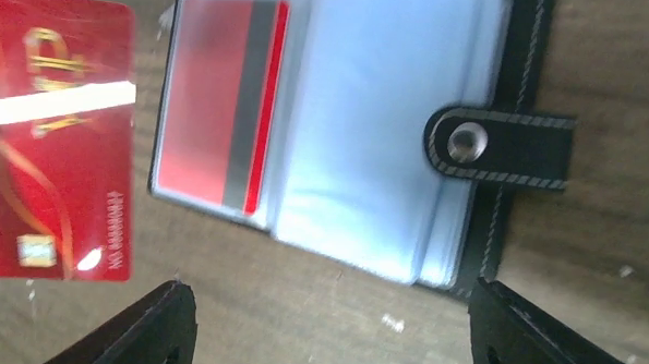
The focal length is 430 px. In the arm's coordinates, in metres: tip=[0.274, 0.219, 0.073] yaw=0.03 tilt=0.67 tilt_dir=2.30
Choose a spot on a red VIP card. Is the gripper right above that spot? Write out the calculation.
Red VIP card: at (55, 74)
Where the gripper would land: (399, 267)
Error right in the image: about -0.068 m
Error up in the image: about 0.056 m
Image right, in the arm's axes = (cos(yaw), sin(yaw)) = (cos(0.03), sin(0.03)) = (1.000, 0.030)
Image up, in the arm's axes = (-sin(yaw), cos(yaw)) = (-0.030, 1.000)
Move = error right * image right + error up * image up = -0.068 * (1.000, 0.030) + 0.056 * (-0.030, 1.000) = (-0.070, 0.054) m
New position = tip + move = (0.274, 0.219) + (-0.070, 0.054) = (0.204, 0.273) m
Length of the move = sqrt((-0.070)^2 + 0.054^2) = 0.088 m
Lined up (within 0.02 m)? 0.088 >= 0.02, so no
